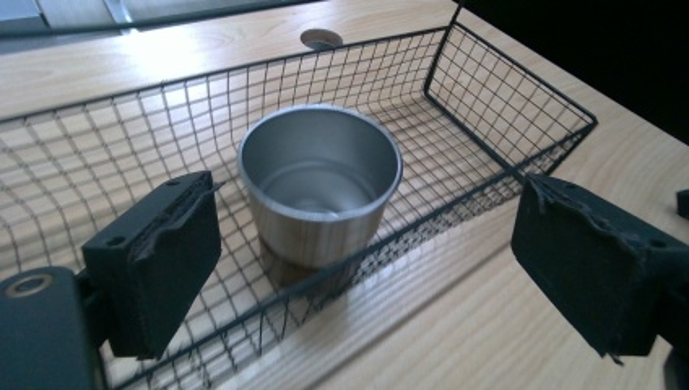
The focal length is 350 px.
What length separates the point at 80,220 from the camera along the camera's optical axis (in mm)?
222

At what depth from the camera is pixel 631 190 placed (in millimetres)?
316

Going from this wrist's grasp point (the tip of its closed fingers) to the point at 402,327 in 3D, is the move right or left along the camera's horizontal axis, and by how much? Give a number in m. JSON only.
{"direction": "right", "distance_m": 0.024}

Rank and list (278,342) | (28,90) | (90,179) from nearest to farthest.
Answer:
(278,342) → (90,179) → (28,90)

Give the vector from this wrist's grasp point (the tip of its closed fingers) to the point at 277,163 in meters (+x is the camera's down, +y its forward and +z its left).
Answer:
(-0.020, 0.092, 0.049)

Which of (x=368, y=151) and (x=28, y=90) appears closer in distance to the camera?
(x=368, y=151)

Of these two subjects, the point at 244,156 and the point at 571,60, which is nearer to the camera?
the point at 244,156

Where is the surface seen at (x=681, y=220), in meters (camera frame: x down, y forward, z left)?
(0.022, 0.303, -0.292)

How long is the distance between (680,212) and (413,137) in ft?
0.782

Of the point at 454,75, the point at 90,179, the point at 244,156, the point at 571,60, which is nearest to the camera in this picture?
the point at 244,156

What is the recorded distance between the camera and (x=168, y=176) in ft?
0.832

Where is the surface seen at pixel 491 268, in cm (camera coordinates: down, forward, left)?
(5.1, 24.4, -10.2)

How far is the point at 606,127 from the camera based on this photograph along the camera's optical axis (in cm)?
37.2

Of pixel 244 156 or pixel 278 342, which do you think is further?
pixel 278 342

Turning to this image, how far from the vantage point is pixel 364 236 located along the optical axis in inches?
6.51

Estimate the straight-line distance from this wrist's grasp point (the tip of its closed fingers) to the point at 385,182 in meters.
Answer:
0.078

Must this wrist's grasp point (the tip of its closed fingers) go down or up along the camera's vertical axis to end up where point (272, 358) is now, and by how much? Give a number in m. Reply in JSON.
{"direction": "down", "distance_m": 0.086}

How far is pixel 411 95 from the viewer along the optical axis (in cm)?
35.5

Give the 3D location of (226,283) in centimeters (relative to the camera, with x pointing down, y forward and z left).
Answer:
(5.3, 21.1, 7.1)

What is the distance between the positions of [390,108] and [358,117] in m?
0.154

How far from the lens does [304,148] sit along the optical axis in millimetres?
209

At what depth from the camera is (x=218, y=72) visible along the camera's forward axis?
20.8 cm

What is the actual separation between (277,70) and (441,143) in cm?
17.7

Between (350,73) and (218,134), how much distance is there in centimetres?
15.4

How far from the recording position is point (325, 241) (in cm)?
15.5

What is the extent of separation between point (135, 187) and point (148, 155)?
31 mm

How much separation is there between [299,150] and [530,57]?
0.384m
